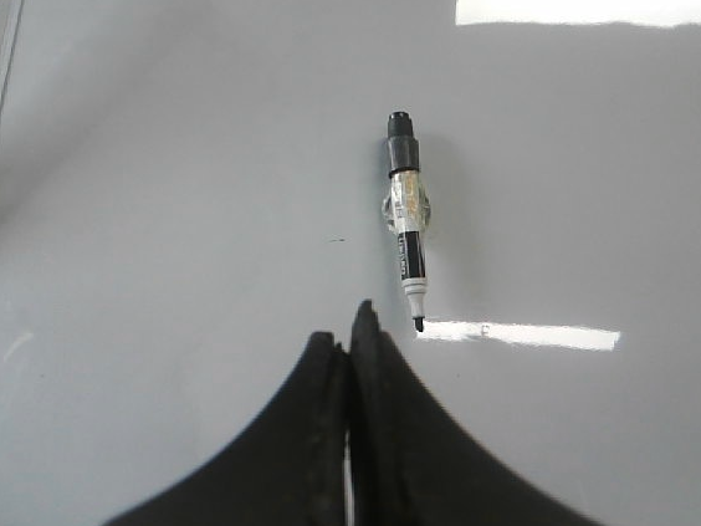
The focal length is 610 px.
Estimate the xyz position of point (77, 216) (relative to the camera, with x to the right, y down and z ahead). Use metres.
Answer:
(-0.177, -0.030, 0.397)

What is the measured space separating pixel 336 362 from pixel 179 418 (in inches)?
11.25

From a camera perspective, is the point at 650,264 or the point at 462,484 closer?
the point at 462,484

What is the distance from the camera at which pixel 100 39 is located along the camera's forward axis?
42.3 centimetres

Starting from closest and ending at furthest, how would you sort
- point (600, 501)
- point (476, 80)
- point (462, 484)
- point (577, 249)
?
point (462, 484), point (600, 501), point (577, 249), point (476, 80)

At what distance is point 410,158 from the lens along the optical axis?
0.370 metres

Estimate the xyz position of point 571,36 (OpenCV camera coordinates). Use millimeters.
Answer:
(149, -153, 408)

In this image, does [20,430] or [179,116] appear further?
[179,116]

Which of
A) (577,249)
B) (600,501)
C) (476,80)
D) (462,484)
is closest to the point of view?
(462,484)

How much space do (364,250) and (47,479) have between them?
231mm

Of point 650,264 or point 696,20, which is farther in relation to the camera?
point 696,20

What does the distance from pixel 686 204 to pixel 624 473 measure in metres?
0.167

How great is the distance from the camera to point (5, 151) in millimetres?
408

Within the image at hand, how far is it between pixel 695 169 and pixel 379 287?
0.700ft

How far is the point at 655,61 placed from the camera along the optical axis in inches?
15.81

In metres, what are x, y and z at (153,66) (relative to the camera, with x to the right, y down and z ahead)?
(-0.136, -0.135, 0.417)

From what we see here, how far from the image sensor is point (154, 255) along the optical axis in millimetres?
390

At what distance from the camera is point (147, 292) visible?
0.386 metres

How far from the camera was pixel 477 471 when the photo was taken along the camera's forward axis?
0.074 m

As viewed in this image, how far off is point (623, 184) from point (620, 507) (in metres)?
0.191

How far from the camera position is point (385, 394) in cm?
9.4

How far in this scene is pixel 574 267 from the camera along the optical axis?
377mm

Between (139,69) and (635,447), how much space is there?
1.294 ft
